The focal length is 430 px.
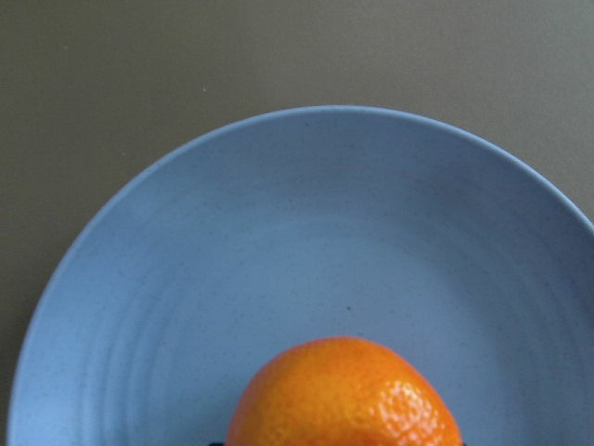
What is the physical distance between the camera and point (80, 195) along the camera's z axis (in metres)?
0.19

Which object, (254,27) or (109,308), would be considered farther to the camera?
(254,27)

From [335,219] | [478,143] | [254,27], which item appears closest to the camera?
[478,143]

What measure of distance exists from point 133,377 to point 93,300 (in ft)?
0.12

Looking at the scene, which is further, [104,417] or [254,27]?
[254,27]

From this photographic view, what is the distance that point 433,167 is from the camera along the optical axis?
0.16m

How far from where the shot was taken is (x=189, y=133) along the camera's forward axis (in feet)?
0.64

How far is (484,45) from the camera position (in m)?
0.20

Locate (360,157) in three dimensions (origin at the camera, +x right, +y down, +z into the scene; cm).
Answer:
(2.4, -2.5, 16.7)

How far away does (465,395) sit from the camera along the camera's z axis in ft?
0.56

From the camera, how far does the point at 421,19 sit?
19.8cm

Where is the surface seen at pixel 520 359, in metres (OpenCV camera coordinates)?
(0.087, 0.054, 0.168)

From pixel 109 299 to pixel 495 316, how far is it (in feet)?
0.49

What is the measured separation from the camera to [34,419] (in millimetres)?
152

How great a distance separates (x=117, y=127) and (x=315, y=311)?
121mm

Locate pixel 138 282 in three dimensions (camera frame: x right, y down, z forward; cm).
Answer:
(-6.2, 2.4, 16.7)

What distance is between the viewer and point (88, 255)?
0.509 feet

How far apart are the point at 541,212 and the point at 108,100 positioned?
0.617 ft

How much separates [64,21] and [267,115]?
0.405ft

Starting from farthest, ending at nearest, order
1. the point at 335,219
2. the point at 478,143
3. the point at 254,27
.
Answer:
the point at 254,27 → the point at 335,219 → the point at 478,143

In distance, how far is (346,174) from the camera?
17.1cm

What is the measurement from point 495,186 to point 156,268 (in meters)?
0.13
